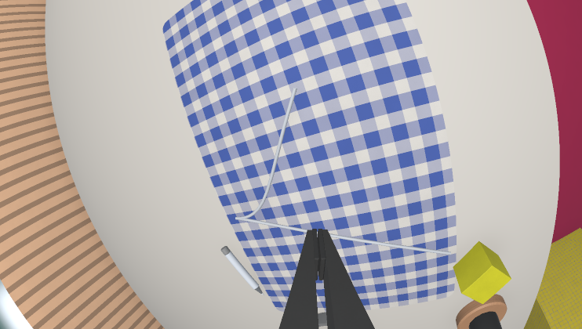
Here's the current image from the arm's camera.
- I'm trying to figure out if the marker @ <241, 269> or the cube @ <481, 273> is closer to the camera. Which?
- The cube is in front.
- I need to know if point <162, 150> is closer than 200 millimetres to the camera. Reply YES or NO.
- NO
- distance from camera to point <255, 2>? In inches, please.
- Estimated at 8.6 inches.
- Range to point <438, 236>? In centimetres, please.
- Roughly 23.3 centimetres.
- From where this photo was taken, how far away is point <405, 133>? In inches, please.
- 8.5 inches.
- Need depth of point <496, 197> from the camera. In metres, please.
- About 0.197 metres from the camera.
